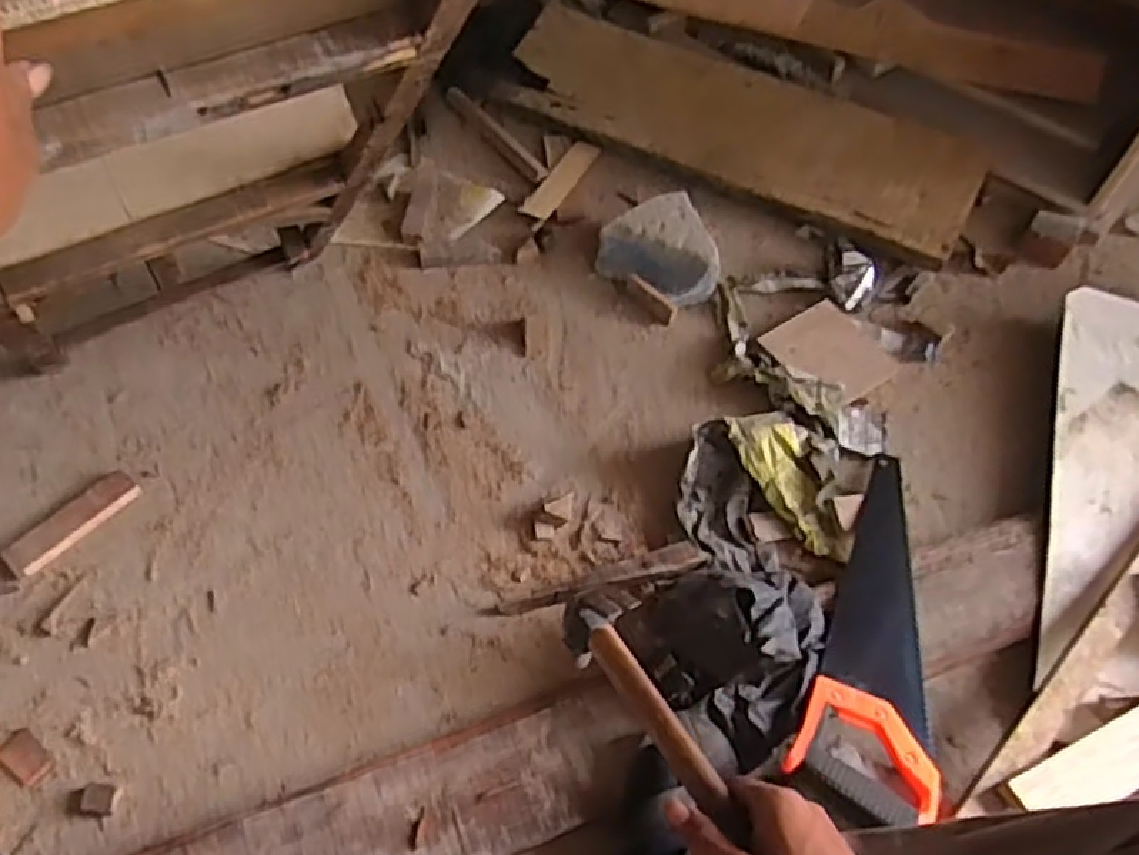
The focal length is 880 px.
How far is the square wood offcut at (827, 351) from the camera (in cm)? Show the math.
Edge pixels: (793, 316), (871, 394)
Actual size ≈ 13.0 cm
Size in the image = √((871 - 793)² + (394 - 316)²) = 110 px
Depth = focal length · actual size / size in the image = 880 · 13.0 / 110 = 104.0 cm
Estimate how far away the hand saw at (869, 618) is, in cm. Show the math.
Edge pixels: (878, 456), (927, 824)
Actual size ≈ 35.1 cm
Size in the image = √((927 - 878)² + (824 - 456)²) = 371 px
Depth = focal length · actual size / size in the image = 880 · 35.1 / 371 = 83.3 cm
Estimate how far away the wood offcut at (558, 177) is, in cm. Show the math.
Edge pixels: (589, 144), (529, 219)
Actual size ≈ 12.9 cm
Size in the image = √((589 - 529)² + (219 - 144)²) = 96 px
Depth = focal length · actual size / size in the image = 880 · 12.9 / 96 = 118.2 cm
